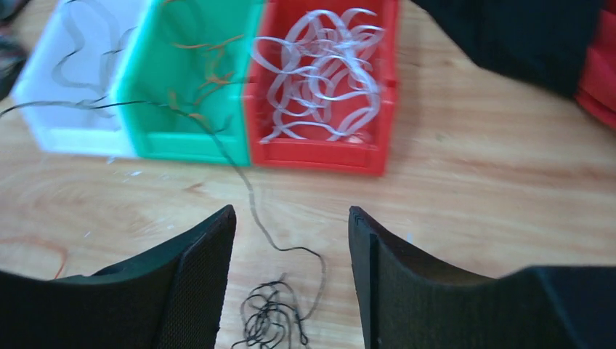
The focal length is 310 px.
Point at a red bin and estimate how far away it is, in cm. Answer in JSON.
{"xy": [320, 155], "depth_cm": 26.8}
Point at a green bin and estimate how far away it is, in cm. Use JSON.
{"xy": [189, 145], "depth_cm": 29.0}
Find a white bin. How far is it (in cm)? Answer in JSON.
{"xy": [73, 138], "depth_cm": 31.8}
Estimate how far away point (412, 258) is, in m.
0.084
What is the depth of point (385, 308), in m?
0.081
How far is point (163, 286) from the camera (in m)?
0.072
